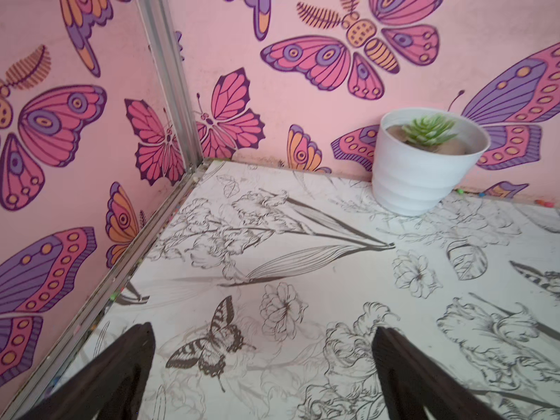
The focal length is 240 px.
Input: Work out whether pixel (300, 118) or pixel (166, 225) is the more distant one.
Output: Pixel (300, 118)
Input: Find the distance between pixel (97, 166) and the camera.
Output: About 31.3 centimeters
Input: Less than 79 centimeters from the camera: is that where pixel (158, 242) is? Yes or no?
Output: Yes
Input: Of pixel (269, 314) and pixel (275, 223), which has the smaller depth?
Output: Pixel (269, 314)
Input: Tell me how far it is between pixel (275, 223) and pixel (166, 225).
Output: About 17.6 centimeters
